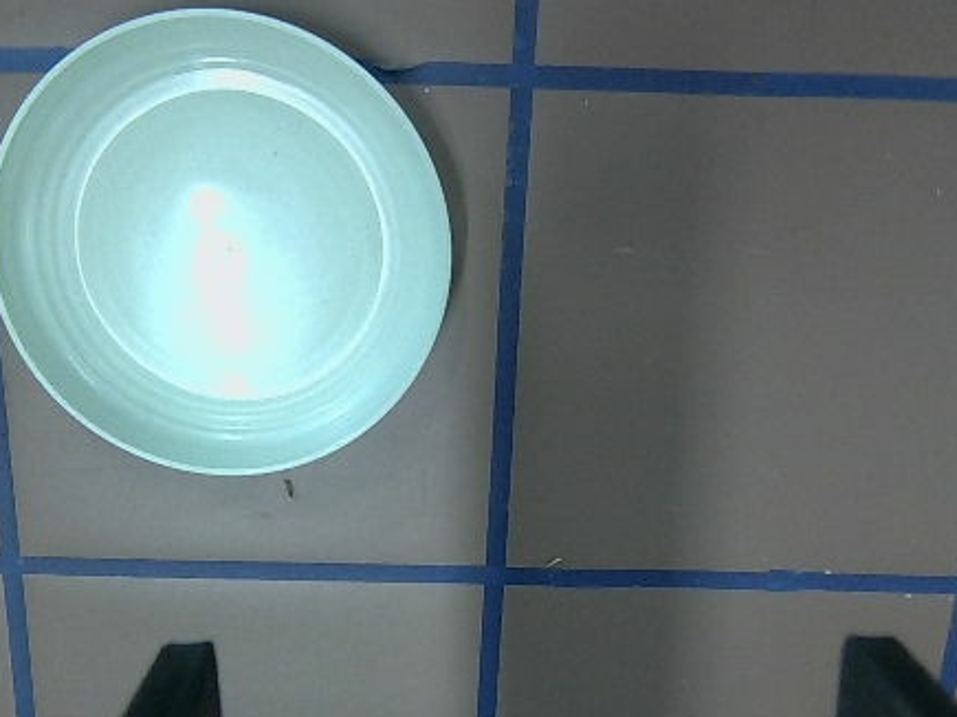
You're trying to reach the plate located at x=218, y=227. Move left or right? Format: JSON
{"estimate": "left"}
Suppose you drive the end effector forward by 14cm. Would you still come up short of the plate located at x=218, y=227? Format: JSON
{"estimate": true}
